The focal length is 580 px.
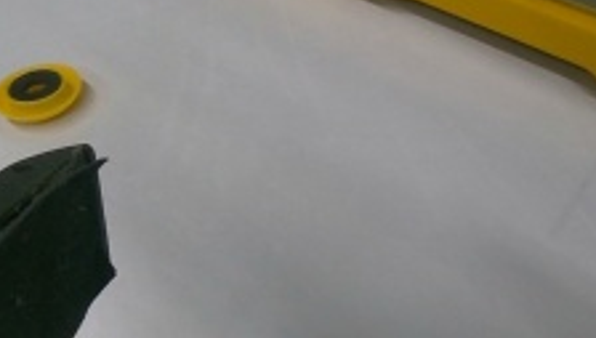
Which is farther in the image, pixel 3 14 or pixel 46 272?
pixel 3 14

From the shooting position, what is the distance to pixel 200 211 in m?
0.17

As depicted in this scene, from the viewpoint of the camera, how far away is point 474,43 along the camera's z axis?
0.733 feet

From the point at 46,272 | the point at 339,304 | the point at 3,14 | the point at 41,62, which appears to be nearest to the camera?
the point at 46,272

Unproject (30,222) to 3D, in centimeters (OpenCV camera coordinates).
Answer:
(-3.3, 0.6, 7.3)

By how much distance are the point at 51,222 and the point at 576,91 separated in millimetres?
186

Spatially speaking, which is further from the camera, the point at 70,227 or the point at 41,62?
the point at 41,62

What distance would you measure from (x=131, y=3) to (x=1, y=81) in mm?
66

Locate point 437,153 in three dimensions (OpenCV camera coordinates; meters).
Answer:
(0.046, -0.005, 0.185)

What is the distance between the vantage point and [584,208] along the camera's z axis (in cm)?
16.8

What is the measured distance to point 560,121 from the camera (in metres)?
0.19

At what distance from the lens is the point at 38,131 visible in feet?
0.65

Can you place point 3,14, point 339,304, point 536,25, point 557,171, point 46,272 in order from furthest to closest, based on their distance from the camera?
point 3,14, point 536,25, point 557,171, point 339,304, point 46,272

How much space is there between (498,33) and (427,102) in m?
0.05

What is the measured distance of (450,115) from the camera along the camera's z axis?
0.20m

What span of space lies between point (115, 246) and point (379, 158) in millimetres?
83

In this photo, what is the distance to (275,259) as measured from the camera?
0.16 m

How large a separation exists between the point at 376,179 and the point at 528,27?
0.272 ft

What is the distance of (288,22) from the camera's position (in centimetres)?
23.7

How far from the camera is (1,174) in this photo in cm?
8.2

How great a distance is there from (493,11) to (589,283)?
0.10 metres

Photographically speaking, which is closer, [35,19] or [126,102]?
[126,102]

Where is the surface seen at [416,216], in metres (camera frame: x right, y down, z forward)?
(0.035, 0.014, 0.169)
